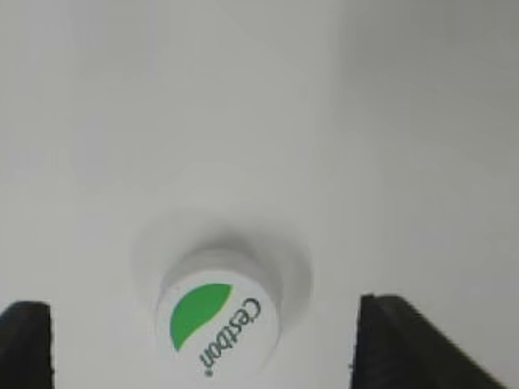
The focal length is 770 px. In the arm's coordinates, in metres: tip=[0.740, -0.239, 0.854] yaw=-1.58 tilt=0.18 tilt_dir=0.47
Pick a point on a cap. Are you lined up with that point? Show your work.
Cap: pixel (218, 314)
Going straight down, the gripper lands at: (228, 191)
Offset right in the image ≈ -0.002 m
Offset up in the image ≈ -0.027 m
Image right, in the arm's axes = (cos(yaw), sin(yaw)) = (cos(-1.58), sin(-1.58)) = (-0.009, -1.000)
Image up, in the arm's axes = (-sin(yaw), cos(yaw)) = (1.000, -0.009)
Move = offset right · image right + offset up · image up = -0.002 · (-0.009, -1.000) + (-0.027) · (1.000, -0.009) = (-0.027, 0.002) m
Goal = tip + move = (0.740, -0.239) + (-0.027, 0.002) = (0.713, -0.237) m
Length of the move = √((-0.027)² + 0.002²) = 0.027 m
Lined up (within 0.02 m)? 0.027 ≥ 0.02, so no
